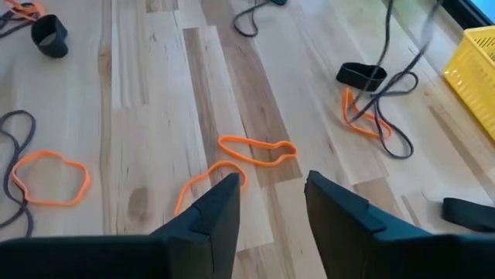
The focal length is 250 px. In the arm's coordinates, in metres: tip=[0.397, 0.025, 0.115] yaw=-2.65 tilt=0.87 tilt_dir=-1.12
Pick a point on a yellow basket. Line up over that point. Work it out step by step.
Yellow basket: pixel (469, 70)
Spot straight below the gripper: (257, 232)
Error right in the picture ≈ 0.241 m
Error up in the picture ≈ 0.172 m
Picture right, in the arm's axes = (cos(yaw), sin(yaw)) = (cos(-2.65), sin(-2.65)) = (-0.882, -0.472)
Picture up, in the arm's axes = (-sin(yaw), cos(yaw)) = (0.472, -0.882)
Move = error right * picture right + error up * picture up = 0.241 * (-0.882, -0.472) + 0.172 * (0.472, -0.882) = (-0.131, -0.265) m
New position = tip + move = (0.397, 0.025) + (-0.131, -0.265) = (0.266, -0.240) m
Distance to move = sqrt((-0.131)^2 + (-0.265)^2) = 0.296 m
Lined up to begin with (within 0.02 m)? 0.296 >= 0.02, so no
